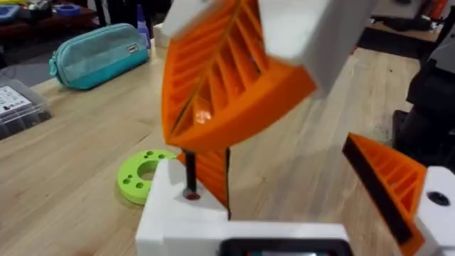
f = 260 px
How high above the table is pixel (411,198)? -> 22.8 centimetres
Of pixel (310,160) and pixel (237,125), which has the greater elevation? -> pixel (237,125)
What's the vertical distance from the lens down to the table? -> 28.7 centimetres
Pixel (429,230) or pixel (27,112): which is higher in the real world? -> pixel (429,230)
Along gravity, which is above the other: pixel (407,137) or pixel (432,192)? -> pixel (432,192)
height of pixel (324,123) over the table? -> 0.0 centimetres
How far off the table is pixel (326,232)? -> 21.5 centimetres
